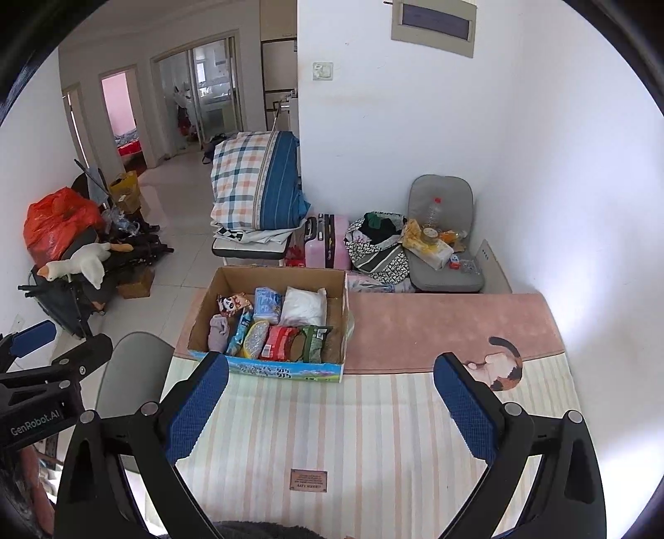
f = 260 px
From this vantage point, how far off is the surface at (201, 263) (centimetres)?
179.1 centimetres
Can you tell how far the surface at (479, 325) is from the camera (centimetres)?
63.2 centimetres
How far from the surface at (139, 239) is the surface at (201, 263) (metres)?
0.579 metres
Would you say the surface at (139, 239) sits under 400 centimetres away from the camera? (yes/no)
Yes
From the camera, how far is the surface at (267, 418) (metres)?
0.477 metres
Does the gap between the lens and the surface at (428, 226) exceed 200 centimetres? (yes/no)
No
